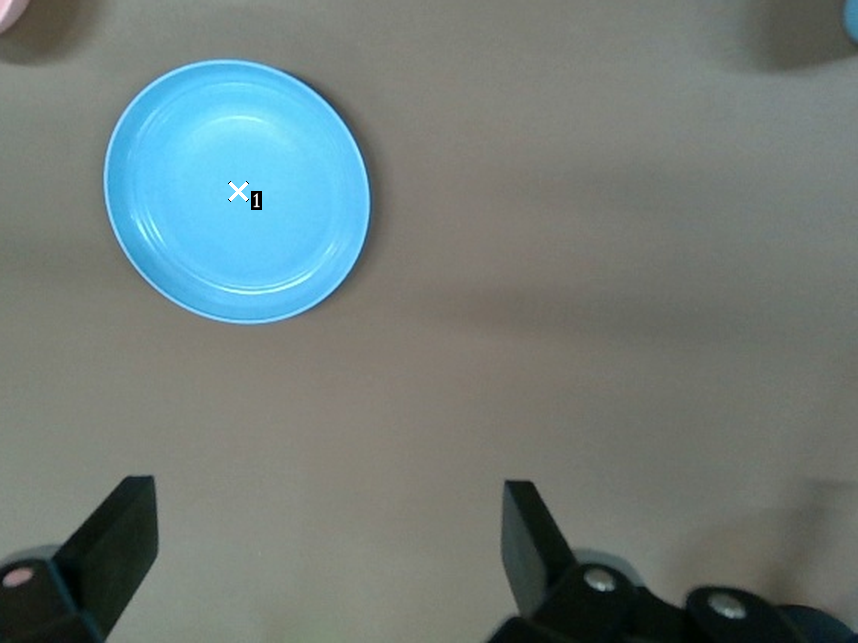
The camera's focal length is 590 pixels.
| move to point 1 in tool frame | 3.6 inches left, 3.7 inches up, 12.0 inches forward |
